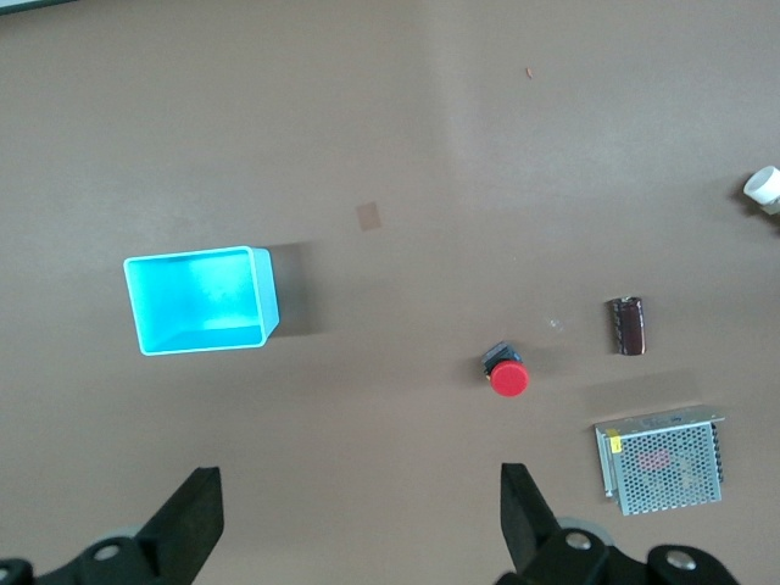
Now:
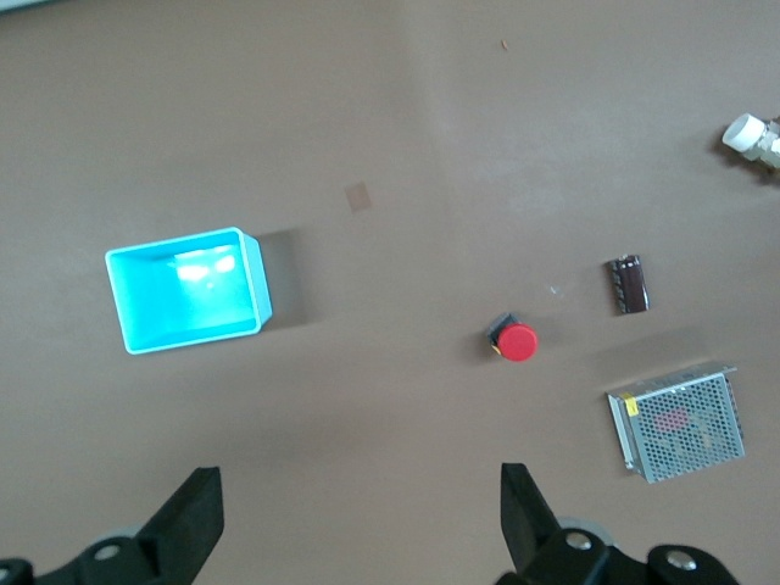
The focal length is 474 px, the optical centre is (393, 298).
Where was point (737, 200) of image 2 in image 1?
[751, 250]
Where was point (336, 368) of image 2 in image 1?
[337, 378]
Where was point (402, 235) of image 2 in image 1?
[409, 258]
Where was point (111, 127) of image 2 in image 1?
[133, 129]
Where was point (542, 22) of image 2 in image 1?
[571, 51]
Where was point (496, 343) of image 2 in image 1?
[490, 373]
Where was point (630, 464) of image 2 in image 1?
[610, 493]
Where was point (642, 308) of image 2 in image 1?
[639, 350]
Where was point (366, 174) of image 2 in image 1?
[378, 195]
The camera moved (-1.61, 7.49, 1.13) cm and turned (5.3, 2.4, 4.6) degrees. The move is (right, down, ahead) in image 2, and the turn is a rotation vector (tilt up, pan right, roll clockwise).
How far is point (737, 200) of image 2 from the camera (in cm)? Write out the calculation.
In image 1: (751, 250)
Lens distortion: small
With the camera's turn undone = (751, 250) rotated by (-5.3, -2.4, -4.6) degrees = (715, 268)
Shift in y = 268 − 200 = 68 px
Pixels from centre = 268 − 298 = -30 px
Depth = (focal length × move down − pixels from centre × move ahead) / shift = (474 × 7.49 − (-30) × 1.13) / 68 = (3550.26 − (-33.9)) / 68 = 3584.16 / 68 = 52.7 cm
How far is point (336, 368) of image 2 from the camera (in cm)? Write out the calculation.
In image 1: (337, 378)
Lens distortion: small
With the camera's turn undone = (337, 378) rotated by (-5.3, -2.4, -4.6) degrees = (324, 430)
Shift in y = 430 − 368 = 62 px
Pixels from centre = 430 − 298 = 132 px
Depth = (focal length × move down − pixels from centre × move ahead) / shift = (474 × 7.49 − 132 × 1.13) / 62 = (3550.26 − 149.16) / 62 = 3401.1 / 62 = 54.9 cm
